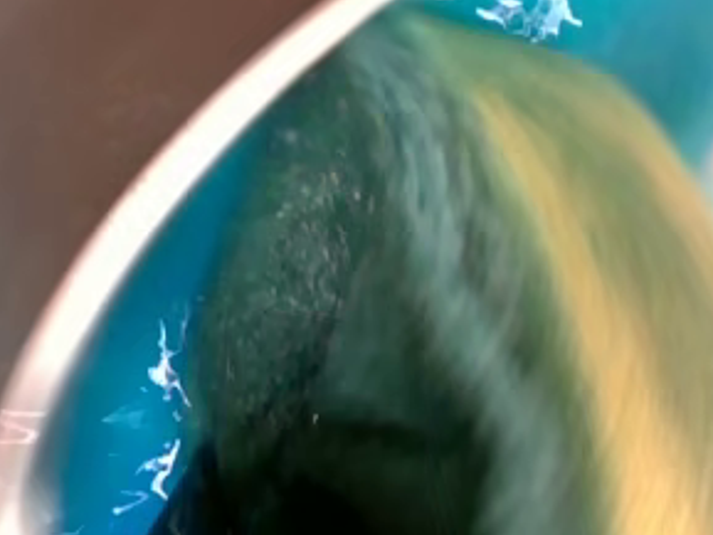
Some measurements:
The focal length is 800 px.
How far into the scene is the sponge at <514, 373>, counting from the camera? Round it. Reply in plain English.
0.09 m, roughly.
is pixel <171, 30> closer than 0.2 m to the camera
Yep
How far are pixel <136, 196> and the sponge at <514, 373> from each other? Round it. Reply in plain English.
Around 0.05 m, point to point.
Next, the distance between pixel <146, 55> and pixel <3, 326>. Round it. Reply in plain English.
It comes to 0.04 m.
